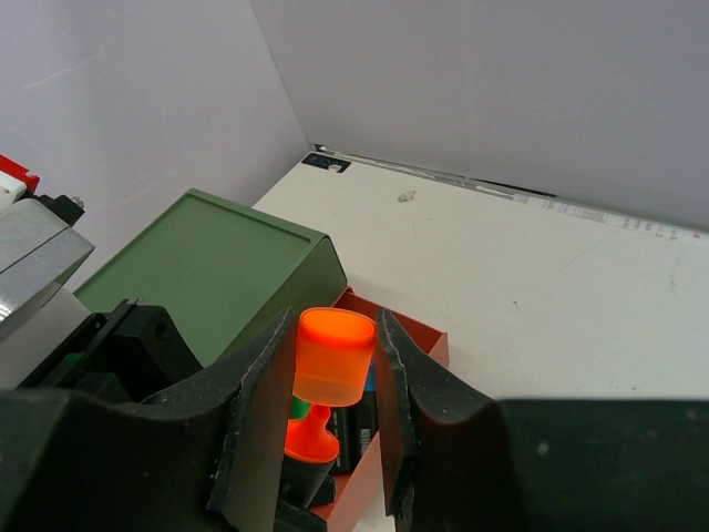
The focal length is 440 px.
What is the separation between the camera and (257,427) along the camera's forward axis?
0.257ft

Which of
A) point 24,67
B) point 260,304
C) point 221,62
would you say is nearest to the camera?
point 260,304

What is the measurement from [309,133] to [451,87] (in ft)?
1.177

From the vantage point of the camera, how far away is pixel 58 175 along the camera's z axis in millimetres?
591

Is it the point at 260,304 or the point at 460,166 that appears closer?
the point at 260,304

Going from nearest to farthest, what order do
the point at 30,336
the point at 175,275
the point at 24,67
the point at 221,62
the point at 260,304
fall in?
the point at 30,336
the point at 260,304
the point at 175,275
the point at 24,67
the point at 221,62

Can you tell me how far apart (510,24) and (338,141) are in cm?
41.1

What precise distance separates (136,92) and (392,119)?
0.398 metres

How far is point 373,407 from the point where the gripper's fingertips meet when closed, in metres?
0.275

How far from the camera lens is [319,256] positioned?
1.219 feet

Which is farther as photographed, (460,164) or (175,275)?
(460,164)

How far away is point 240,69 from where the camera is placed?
2.449 feet

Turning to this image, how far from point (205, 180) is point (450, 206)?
1.405 ft

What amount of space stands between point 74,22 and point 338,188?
1.423 ft

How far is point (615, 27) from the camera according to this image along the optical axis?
17.61 inches

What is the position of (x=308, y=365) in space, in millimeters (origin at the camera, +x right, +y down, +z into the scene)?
(-15, 29, 137)

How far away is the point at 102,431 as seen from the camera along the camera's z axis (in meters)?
0.036

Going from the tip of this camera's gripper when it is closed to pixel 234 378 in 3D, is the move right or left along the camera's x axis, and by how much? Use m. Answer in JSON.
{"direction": "left", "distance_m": 0.018}

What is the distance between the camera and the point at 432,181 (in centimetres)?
72.3

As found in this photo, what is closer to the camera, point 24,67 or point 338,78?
point 24,67

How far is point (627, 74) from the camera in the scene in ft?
1.552

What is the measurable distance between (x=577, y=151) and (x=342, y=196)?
1.208 feet

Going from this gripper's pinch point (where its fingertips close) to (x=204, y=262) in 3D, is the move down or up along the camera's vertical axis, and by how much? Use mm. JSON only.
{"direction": "up", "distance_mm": 26}

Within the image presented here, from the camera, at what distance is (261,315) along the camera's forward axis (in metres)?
0.340

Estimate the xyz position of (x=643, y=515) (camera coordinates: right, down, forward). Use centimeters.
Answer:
(2.0, 1.7, 2.9)

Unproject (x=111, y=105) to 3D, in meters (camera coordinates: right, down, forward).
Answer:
(-0.347, -0.237, 0.612)

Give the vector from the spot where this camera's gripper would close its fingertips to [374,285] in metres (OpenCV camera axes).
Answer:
(0.035, 0.002, 0.461)
